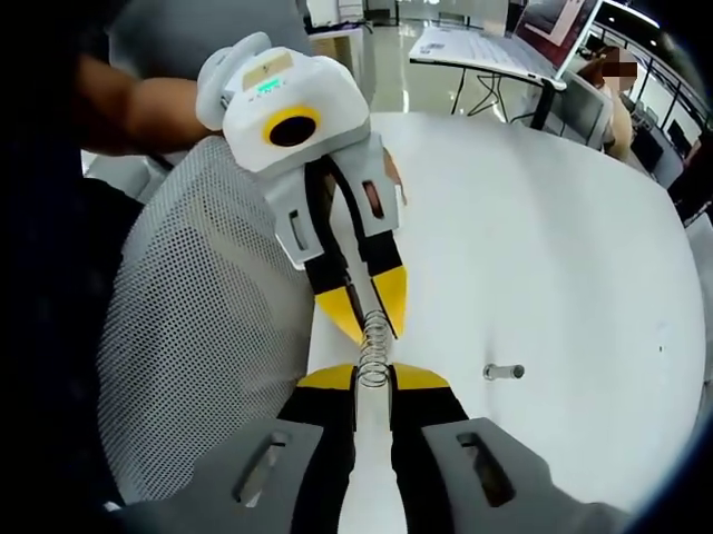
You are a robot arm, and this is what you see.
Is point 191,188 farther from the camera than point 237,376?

no

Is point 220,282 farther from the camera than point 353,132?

yes

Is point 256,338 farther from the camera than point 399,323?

yes

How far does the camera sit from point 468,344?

~20.8 centimetres

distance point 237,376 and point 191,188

~16.5 centimetres

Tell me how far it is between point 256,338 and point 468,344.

~20.5 centimetres

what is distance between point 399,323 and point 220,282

~14.7 centimetres

